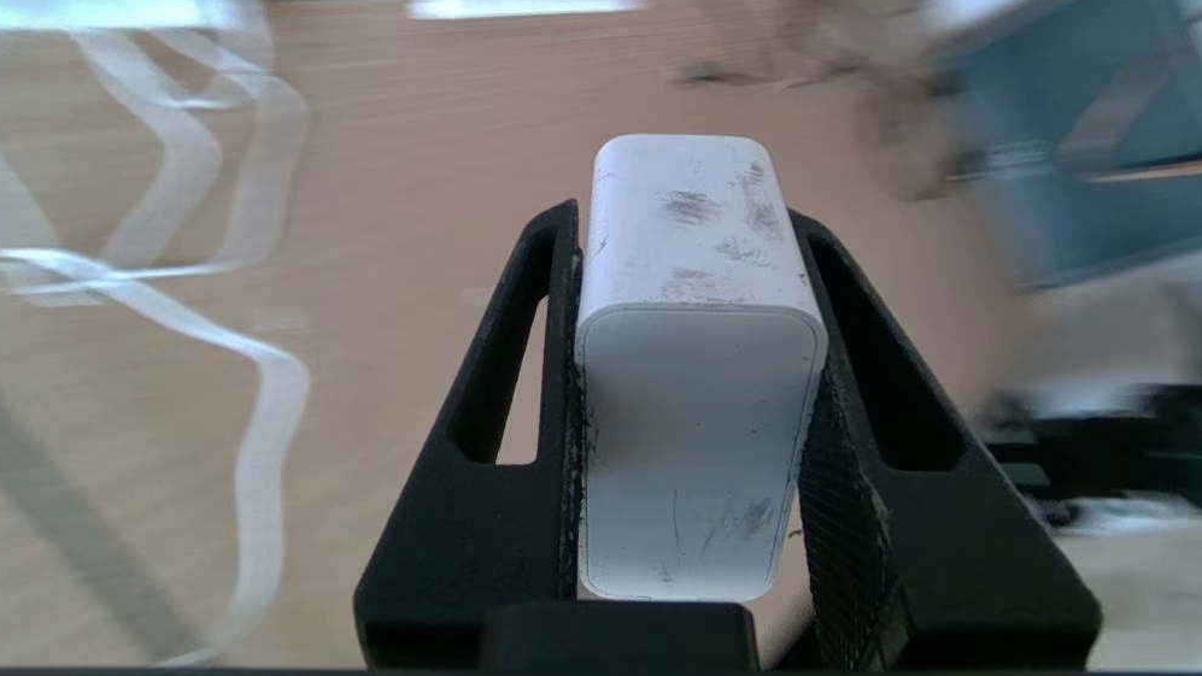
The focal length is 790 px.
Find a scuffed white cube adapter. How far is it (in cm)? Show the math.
Position in the image: (696, 354)
Edge pixels: (580, 365), (820, 372)
Apparent size = sqrt((820 - 580)^2 + (372 - 365)^2) = 240 px
True size ≈ 2.9 cm
Distance from the camera = focal length * true size / apparent size = 790 * 2.9 / 240 = 9.5 cm
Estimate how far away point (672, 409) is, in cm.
9.7
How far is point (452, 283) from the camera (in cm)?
40.8
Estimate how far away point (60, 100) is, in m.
0.32
